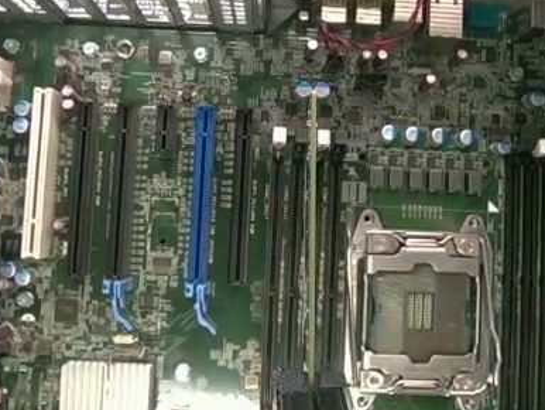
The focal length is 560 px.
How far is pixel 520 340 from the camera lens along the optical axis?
0.29 meters

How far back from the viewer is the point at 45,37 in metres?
0.29

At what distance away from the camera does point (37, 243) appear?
0.900ft

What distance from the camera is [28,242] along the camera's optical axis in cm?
27.6

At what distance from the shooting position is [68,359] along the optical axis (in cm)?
28.8

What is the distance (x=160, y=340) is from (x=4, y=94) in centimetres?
14.9

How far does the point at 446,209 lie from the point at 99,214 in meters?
0.18

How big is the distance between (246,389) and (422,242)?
0.387ft

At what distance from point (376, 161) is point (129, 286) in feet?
0.47

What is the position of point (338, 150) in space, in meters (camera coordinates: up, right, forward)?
(0.027, 0.033, 0.279)

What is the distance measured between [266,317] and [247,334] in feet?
0.04

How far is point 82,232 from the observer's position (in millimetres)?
285

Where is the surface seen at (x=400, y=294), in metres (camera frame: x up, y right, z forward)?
(-0.046, 0.066, 0.288)

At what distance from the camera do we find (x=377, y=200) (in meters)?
0.29

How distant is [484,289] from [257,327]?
4.72 inches

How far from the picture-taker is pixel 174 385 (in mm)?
288

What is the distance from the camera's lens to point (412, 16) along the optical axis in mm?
263

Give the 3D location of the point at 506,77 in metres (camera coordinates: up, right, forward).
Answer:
(0.069, 0.127, 0.295)
